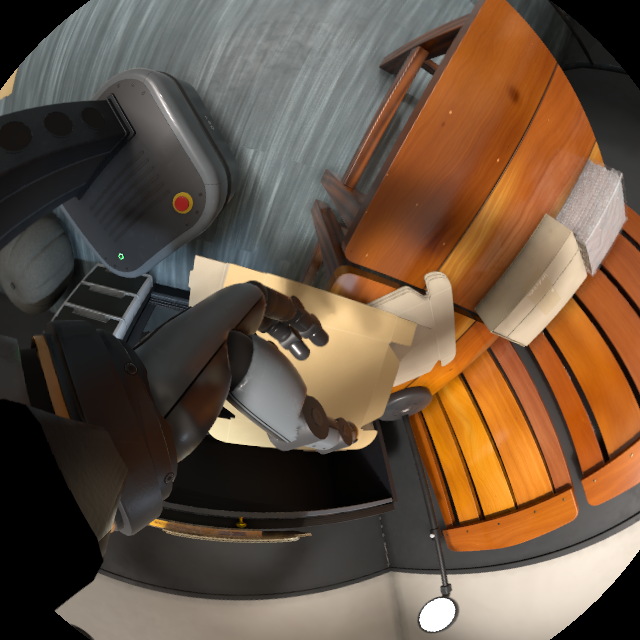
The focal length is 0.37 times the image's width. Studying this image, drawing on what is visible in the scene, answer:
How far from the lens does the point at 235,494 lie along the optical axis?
2.256 feet

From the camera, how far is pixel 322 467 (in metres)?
0.907

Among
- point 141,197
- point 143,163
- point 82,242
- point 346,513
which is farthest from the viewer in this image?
point 82,242

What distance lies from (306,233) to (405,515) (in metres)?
1.166

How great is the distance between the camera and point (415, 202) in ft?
0.829

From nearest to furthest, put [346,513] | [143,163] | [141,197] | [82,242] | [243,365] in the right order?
[243,365]
[143,163]
[141,197]
[346,513]
[82,242]

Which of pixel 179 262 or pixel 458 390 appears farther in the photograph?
pixel 179 262

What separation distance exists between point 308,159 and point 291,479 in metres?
1.143

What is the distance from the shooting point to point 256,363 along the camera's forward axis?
8.3 cm

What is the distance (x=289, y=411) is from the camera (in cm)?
9.0

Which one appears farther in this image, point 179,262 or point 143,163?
point 179,262

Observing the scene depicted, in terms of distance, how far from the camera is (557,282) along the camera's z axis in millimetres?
281

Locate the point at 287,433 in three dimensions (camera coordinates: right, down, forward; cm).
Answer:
(-1.4, 4.8, 9.3)

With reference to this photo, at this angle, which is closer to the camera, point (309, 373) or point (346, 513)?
point (309, 373)

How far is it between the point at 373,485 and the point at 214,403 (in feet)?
2.704

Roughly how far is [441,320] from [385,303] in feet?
0.446

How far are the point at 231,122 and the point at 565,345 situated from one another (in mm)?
1013

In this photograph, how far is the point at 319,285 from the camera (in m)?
0.896

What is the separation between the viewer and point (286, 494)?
2.504 feet

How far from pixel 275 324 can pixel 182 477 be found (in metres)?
0.880

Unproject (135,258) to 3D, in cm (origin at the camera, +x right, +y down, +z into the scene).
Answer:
(-45.7, -15.2, 45.1)

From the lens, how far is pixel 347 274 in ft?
1.054

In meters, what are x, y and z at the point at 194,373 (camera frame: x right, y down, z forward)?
(-0.036, 0.015, 0.060)
